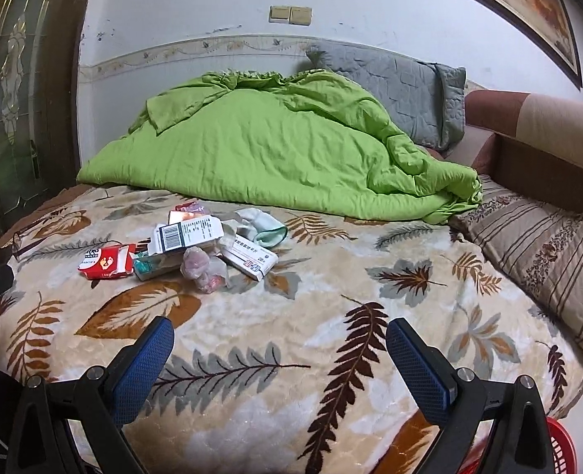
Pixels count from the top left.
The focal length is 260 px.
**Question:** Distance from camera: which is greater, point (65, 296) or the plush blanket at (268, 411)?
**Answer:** point (65, 296)

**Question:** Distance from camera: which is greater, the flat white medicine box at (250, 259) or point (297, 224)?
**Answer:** point (297, 224)

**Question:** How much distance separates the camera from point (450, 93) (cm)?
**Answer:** 70.6

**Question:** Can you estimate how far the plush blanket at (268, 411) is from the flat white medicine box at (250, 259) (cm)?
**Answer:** 23.1

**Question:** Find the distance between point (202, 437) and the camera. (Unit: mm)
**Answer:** 155

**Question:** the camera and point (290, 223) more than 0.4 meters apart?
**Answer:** Yes.

